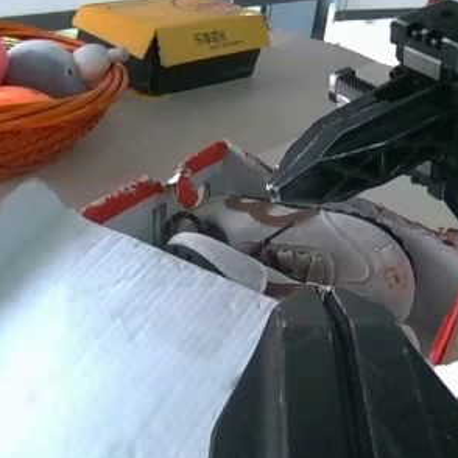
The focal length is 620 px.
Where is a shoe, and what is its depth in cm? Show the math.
Position in the image: (320, 246)
Edges: (207, 201), (414, 283)
Size in pixels = √((414 − 207)² + (283 − 201)²) = 223 px
True size ≈ 12.9 cm
Depth = focal length × true size ÷ size in pixels = 620 × 12.9 ÷ 223 = 35.9 cm
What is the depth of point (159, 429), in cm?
23.8
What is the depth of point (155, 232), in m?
0.356
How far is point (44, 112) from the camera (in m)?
0.431
